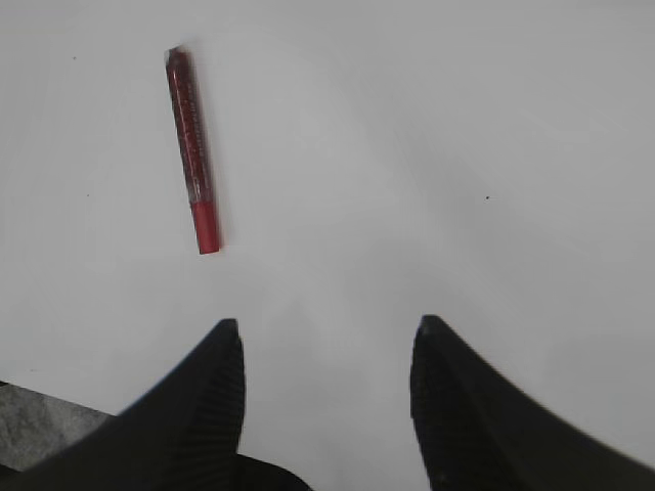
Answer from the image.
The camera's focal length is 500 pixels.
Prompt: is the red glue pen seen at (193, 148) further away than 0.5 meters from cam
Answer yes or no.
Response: No.

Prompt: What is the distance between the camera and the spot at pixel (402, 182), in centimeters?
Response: The depth is 29.9 centimeters.

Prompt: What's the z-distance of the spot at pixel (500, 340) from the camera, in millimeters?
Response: It's 293 millimeters away.

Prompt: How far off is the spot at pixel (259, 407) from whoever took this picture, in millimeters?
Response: The spot at pixel (259, 407) sits about 328 millimeters away.

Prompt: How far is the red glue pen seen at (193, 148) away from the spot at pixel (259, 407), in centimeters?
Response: Somewhere around 17.1 centimeters.

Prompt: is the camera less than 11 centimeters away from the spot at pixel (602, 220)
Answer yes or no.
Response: No.

